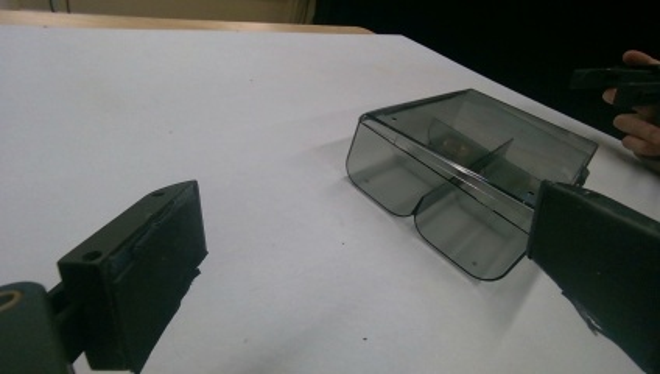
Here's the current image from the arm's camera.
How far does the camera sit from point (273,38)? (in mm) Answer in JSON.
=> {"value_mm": 465}
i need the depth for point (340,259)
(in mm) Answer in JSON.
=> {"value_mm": 183}
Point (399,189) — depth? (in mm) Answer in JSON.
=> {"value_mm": 215}
